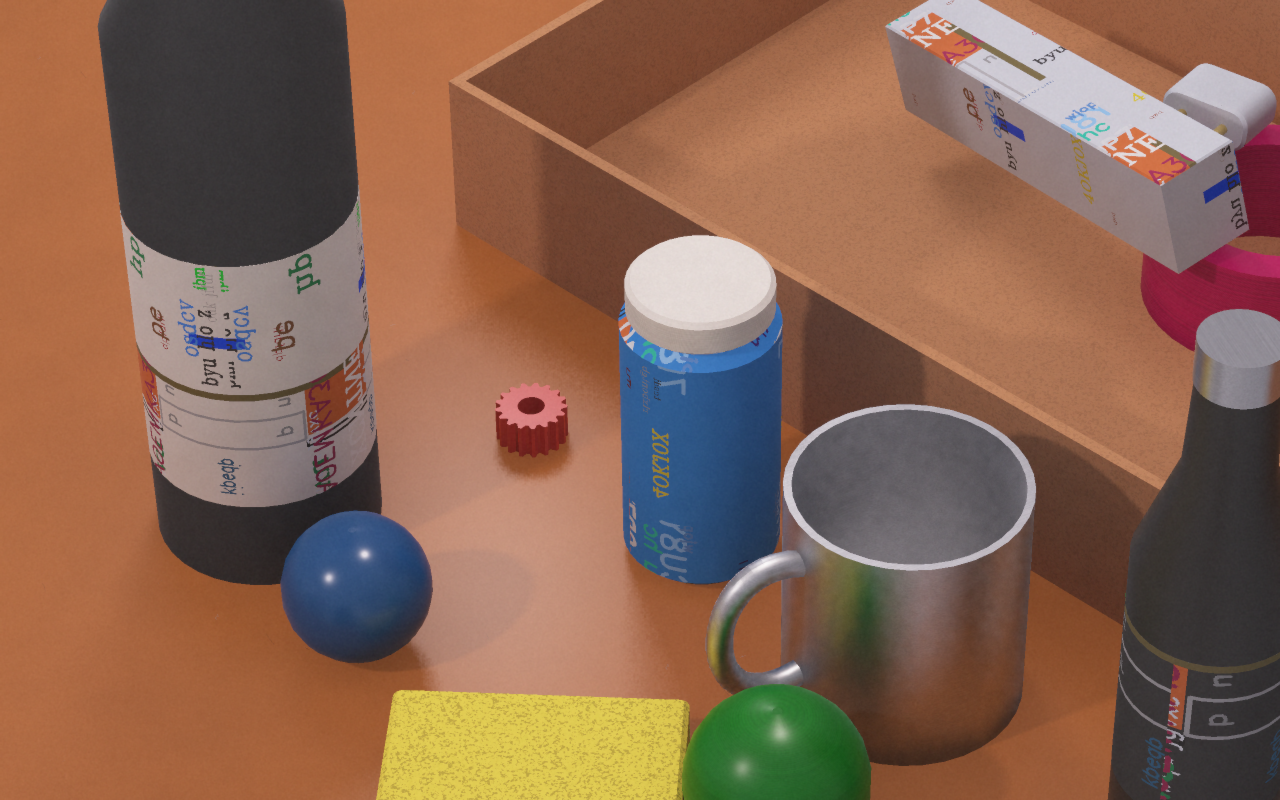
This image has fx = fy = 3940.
How far away does pixel <309, 268> sit from the point where this was shot? Answer in cm.
Answer:
approx. 143cm
depth of the gear at pixel <531, 420>
Answer in cm.
Answer:
approx. 157cm
what's the real distance the plug at pixel <1224, 102> to the gear at pixel <531, 420>
Answer in cm.
Answer:
approx. 32cm
What's the distance from my viewpoint to the jar at pixel <700, 408>? Answer in cm.
Answer:
approx. 145cm
Ranking pixel <855, 792> and the plug at pixel <1224, 102> by distance from the camera, which comes out farther?
Answer:
the plug at pixel <1224, 102>
Who is nearer to the camera, pixel <906, 3> or the ball at pixel <356, 586>?
Answer:
the ball at pixel <356, 586>
Distance of pixel <645, 6> from the lens? Answer in cm.
Answer:
approx. 171cm
